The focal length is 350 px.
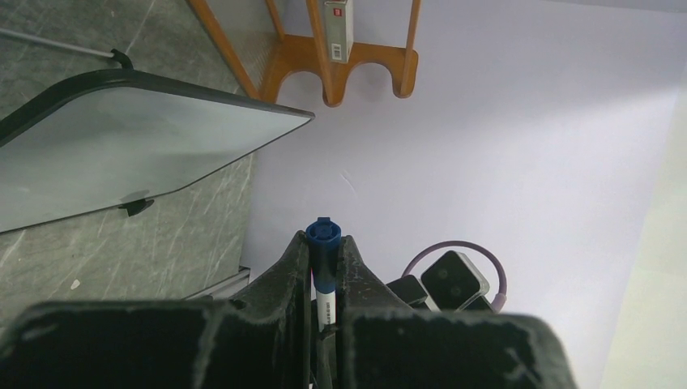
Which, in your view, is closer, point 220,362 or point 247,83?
point 220,362

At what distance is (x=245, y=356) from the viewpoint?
0.136ft

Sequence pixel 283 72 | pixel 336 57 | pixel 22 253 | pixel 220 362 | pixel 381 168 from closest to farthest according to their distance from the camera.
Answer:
pixel 220 362 < pixel 22 253 < pixel 336 57 < pixel 283 72 < pixel 381 168

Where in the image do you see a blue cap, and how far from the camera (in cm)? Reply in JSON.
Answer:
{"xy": [324, 235], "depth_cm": 12.7}

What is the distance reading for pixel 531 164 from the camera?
0.750 m

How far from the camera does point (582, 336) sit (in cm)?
73.8

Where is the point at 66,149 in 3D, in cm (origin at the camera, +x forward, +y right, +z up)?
(16.3, -13.1, 2.2)

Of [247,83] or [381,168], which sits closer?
[247,83]

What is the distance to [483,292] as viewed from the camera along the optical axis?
0.279m

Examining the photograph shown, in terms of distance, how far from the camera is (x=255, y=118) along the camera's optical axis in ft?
0.886

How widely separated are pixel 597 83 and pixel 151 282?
3.004ft

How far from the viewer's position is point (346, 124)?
803 mm

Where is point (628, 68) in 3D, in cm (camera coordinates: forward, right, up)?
(72.7, 60.0, 26.9)

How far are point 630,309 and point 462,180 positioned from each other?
442mm

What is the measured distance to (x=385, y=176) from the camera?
2.590ft

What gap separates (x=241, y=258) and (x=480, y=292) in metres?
0.637

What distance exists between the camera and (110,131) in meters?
0.168

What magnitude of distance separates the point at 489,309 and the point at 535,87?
649 millimetres
